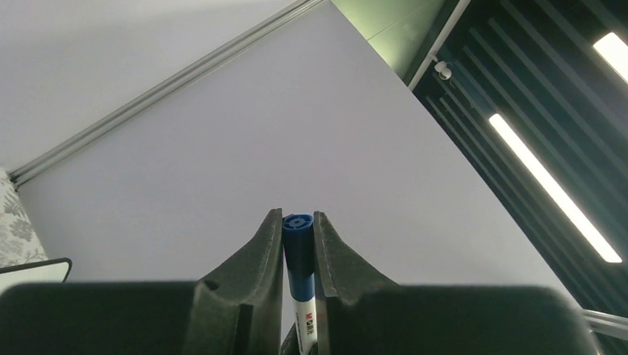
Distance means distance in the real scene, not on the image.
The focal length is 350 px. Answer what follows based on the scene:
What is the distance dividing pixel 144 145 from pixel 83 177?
17.0cm

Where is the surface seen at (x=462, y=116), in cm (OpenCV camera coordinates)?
(119.0, -49.0, 280.7)

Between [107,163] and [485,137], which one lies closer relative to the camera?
[107,163]

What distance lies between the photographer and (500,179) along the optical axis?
9.243 ft

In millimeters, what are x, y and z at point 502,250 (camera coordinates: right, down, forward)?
(450, 175, 835)

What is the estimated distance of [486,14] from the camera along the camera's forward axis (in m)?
2.16

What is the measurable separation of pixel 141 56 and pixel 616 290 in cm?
313.9

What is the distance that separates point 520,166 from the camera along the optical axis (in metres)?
2.55

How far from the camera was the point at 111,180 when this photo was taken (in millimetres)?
857

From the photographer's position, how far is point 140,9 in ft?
2.21

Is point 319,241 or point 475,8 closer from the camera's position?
point 319,241

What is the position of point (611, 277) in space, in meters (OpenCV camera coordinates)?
(2.021, 0.683, 2.387)

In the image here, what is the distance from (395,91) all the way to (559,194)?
2.04m

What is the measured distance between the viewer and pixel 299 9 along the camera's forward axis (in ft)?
3.10

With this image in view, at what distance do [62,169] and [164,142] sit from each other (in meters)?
0.27

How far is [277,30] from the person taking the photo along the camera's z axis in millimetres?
949

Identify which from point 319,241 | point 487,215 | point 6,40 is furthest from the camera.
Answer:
point 487,215

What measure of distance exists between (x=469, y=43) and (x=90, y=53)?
2.37 m

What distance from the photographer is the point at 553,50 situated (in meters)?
1.92

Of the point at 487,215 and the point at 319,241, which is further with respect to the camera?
the point at 487,215

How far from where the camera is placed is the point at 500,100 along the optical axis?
7.876 ft

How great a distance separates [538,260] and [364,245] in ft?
1.36

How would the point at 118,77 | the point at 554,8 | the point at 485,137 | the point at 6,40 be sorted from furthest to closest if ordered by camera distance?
1. the point at 485,137
2. the point at 554,8
3. the point at 118,77
4. the point at 6,40
